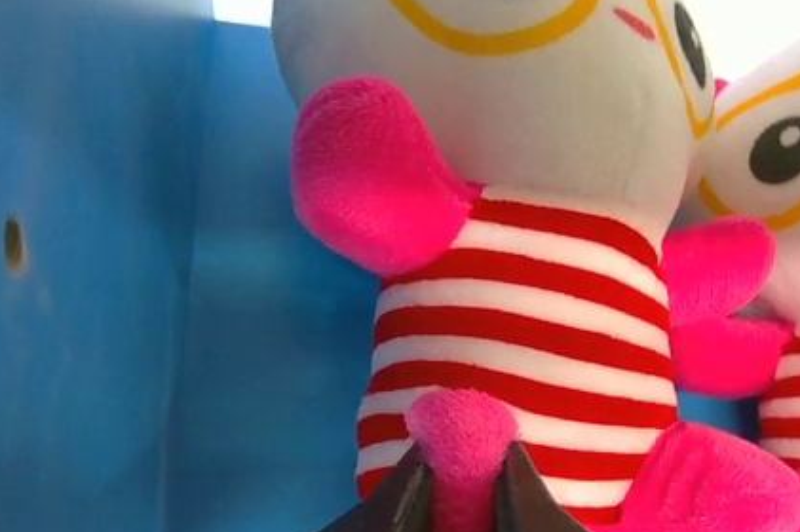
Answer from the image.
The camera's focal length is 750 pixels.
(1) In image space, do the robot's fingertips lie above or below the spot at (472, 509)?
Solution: above
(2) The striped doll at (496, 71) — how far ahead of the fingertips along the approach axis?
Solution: 0.066 meters
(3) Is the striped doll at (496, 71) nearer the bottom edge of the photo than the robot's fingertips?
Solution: no
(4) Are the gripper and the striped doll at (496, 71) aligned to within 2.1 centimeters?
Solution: no
